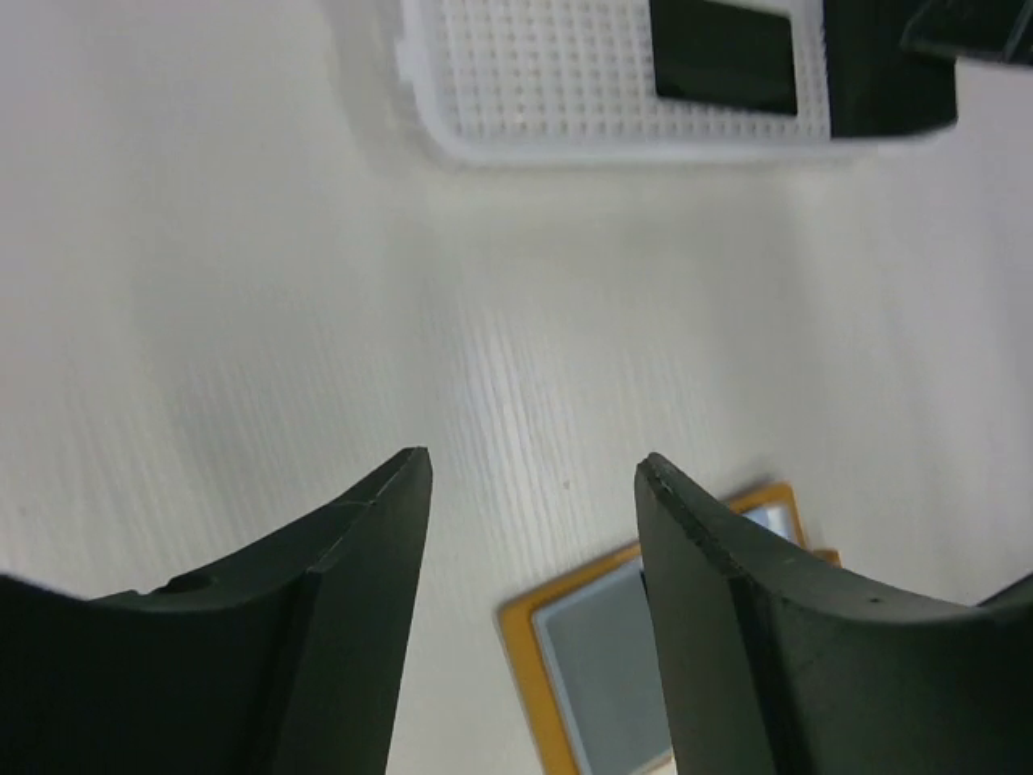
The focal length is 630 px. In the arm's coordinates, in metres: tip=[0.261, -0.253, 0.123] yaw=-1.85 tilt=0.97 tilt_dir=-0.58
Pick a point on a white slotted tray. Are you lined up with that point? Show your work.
White slotted tray: at (522, 81)
Spot straight below the gripper: (421, 445)
Gap right in the image ≈ 0.040 m
Gap up in the image ≈ 0.152 m
Image right, in the arm's axes = (cos(yaw), sin(yaw)) = (cos(-1.85), sin(-1.85)) = (-0.276, -0.961)
Image up, in the arm's axes = (-sin(yaw), cos(yaw)) = (0.961, -0.276)
Move = gap right × image right + gap up × image up = 0.040 × (-0.276, -0.961) + 0.152 × (0.961, -0.276) = (0.135, -0.080) m
Goal = tip + move = (0.261, -0.253) + (0.135, -0.080) = (0.396, -0.333) m
Length of the move = √(0.135² + (-0.080)²) = 0.157 m
Lined up (within 0.02 m)? 0.157 ≥ 0.02, so no
